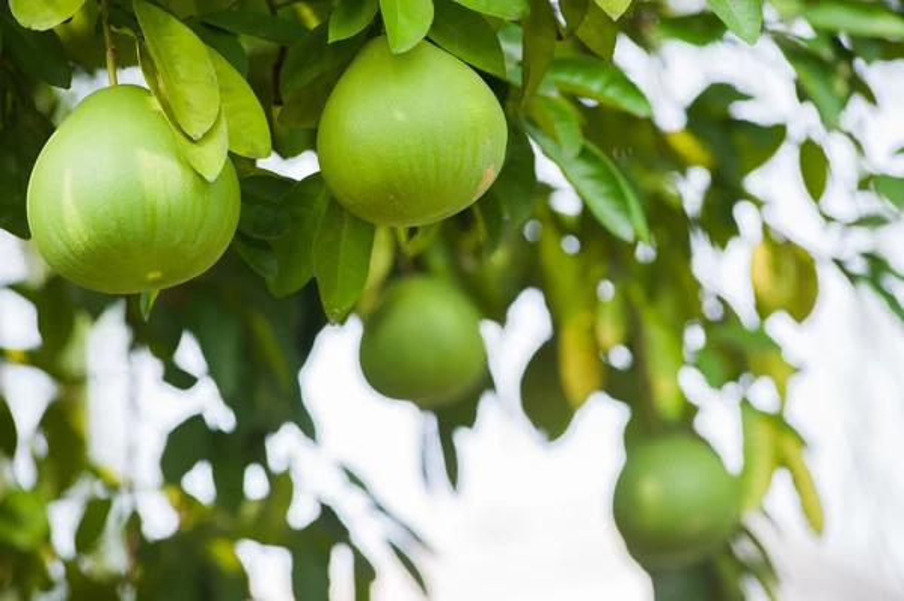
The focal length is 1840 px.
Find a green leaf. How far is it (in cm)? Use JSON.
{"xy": [299, 235], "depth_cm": 139.7}
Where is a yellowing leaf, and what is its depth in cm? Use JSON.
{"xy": [241, 112], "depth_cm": 125.5}
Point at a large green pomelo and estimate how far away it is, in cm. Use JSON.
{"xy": [127, 199], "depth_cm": 118.2}
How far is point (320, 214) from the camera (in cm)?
140.0
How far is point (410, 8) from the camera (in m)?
1.23
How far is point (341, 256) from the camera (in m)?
1.35
